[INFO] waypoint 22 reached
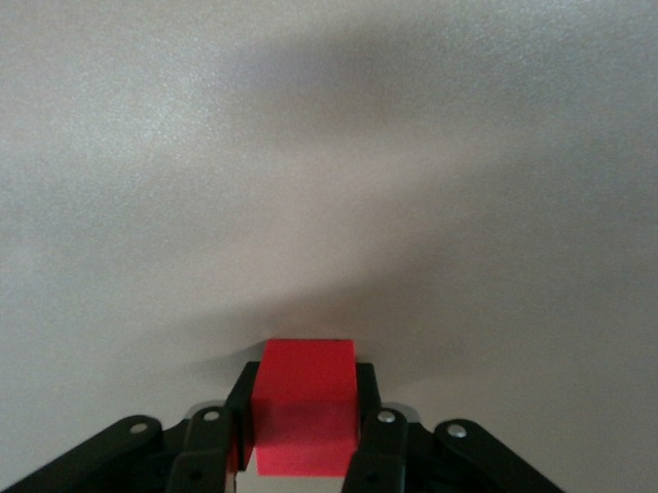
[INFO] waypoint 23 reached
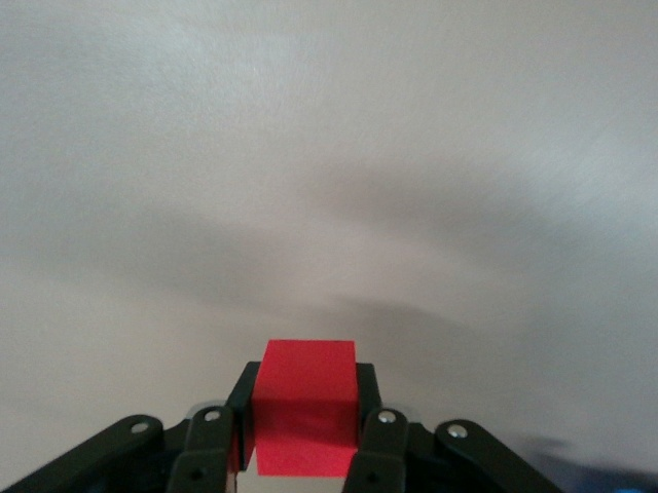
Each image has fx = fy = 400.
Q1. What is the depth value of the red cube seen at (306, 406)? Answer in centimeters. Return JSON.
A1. {"answer_cm": 12.7}

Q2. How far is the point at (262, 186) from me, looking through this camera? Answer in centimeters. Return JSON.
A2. {"answer_cm": 22.4}

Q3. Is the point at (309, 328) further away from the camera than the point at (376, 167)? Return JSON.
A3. {"answer": true}

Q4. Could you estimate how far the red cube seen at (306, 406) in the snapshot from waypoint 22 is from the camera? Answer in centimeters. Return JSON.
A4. {"answer_cm": 12.9}

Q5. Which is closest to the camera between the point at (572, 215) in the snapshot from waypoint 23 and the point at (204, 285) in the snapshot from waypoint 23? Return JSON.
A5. {"answer": "point at (572, 215) in the snapshot from waypoint 23"}

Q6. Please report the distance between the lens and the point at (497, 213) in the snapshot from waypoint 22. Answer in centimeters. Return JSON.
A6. {"answer_cm": 13.6}

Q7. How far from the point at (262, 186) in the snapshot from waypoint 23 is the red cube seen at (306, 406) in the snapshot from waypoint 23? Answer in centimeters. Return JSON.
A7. {"answer_cm": 13.3}

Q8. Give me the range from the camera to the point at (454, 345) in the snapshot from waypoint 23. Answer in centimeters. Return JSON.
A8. {"answer_cm": 24.1}

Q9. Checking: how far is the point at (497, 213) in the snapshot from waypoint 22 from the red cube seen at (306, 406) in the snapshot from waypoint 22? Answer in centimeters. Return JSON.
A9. {"answer_cm": 9.1}

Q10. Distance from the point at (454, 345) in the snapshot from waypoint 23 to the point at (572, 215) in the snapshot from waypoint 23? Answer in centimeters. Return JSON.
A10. {"answer_cm": 9.7}

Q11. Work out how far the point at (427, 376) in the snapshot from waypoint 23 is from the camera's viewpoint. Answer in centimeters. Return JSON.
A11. {"answer_cm": 24.9}

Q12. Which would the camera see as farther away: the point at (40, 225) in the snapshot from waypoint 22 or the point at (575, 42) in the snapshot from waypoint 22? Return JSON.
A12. {"answer": "point at (40, 225) in the snapshot from waypoint 22"}

